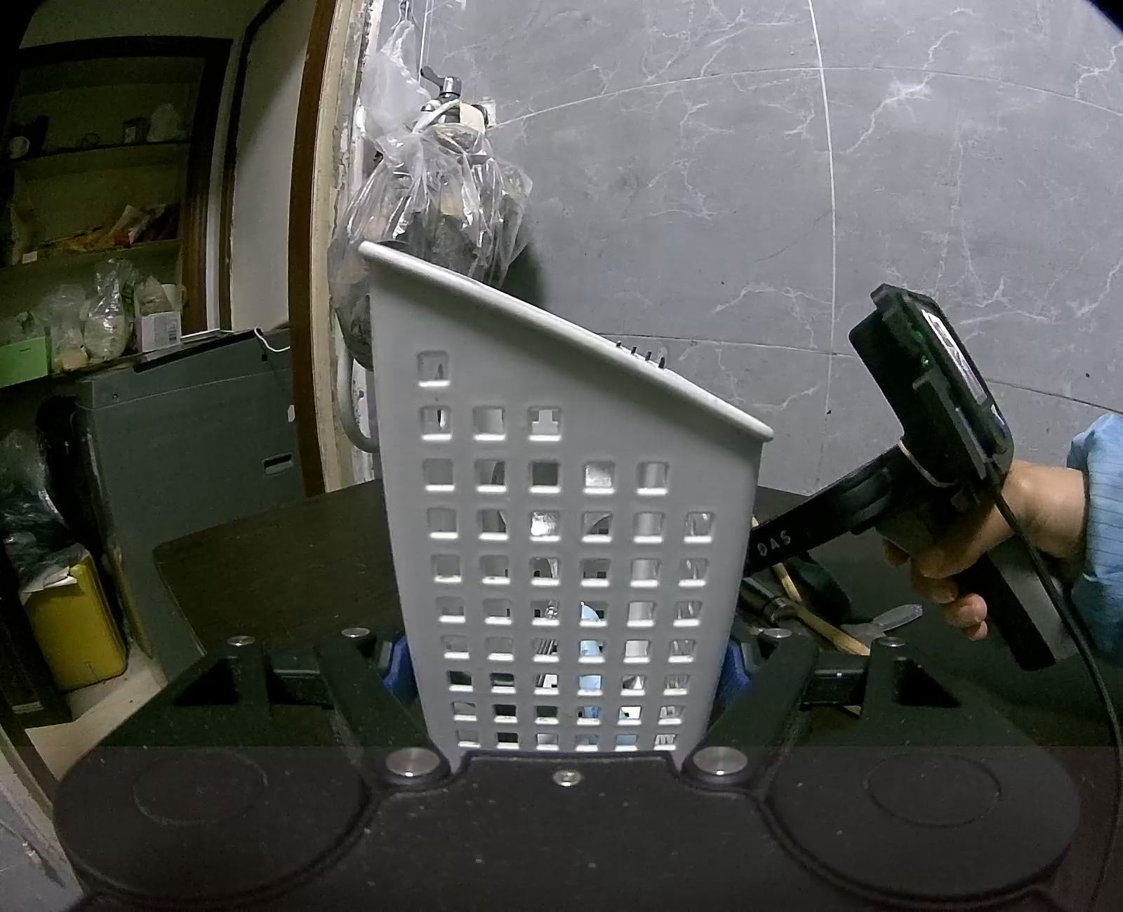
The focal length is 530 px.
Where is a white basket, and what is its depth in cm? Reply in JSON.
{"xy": [570, 492], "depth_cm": 8.8}
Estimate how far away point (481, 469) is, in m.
0.088
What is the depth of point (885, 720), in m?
0.059
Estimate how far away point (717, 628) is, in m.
0.098
